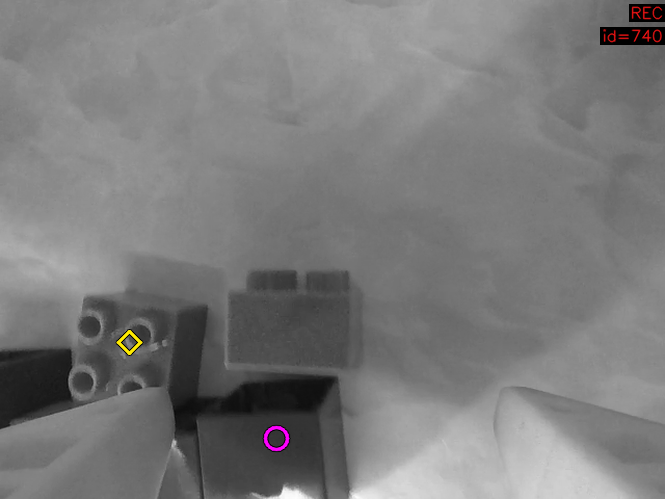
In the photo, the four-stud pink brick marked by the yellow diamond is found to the left of the gripper.
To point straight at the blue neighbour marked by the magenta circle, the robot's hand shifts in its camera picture down.
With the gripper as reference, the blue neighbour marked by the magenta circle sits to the left.
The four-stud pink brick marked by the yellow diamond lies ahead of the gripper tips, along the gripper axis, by 2 cm.
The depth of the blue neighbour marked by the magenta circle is 10 cm.
